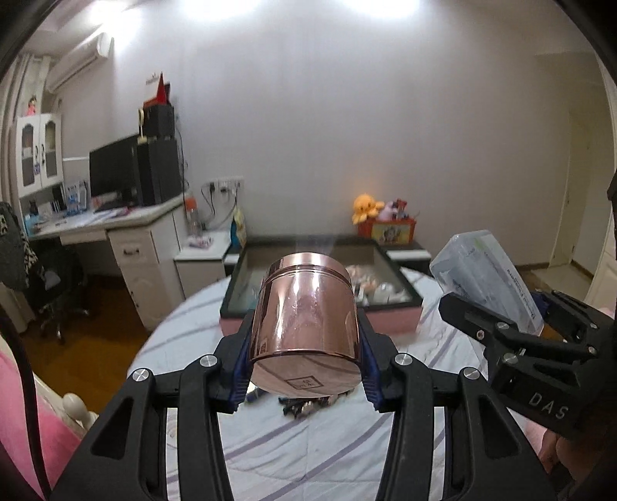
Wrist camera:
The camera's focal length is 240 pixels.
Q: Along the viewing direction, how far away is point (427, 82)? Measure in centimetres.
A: approx. 110.5 centimetres
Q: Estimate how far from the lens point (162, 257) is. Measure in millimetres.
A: approx. 1036 millimetres
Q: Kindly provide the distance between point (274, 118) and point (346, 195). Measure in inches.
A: approx. 25.1 inches
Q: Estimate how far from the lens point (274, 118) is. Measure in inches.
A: approx. 47.8 inches
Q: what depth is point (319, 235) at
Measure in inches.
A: approx. 60.1 inches
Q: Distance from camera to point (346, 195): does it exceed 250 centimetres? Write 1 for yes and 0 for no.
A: 0
